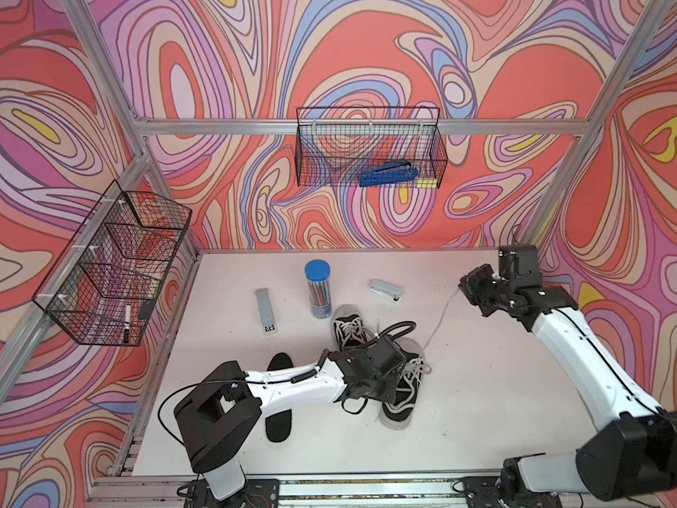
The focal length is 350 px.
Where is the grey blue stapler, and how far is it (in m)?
(390, 292), 1.064 m
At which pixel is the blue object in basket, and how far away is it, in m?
(404, 171), 0.882 m
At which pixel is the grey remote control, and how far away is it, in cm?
(267, 316), 97.6 cm
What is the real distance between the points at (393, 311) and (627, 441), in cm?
69.5
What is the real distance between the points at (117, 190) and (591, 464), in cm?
104.7
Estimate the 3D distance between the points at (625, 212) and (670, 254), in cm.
15.4
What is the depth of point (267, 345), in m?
0.98
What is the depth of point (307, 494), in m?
0.76
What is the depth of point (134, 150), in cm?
92.6
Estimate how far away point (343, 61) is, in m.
0.82
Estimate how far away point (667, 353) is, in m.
0.70
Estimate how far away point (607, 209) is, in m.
0.86
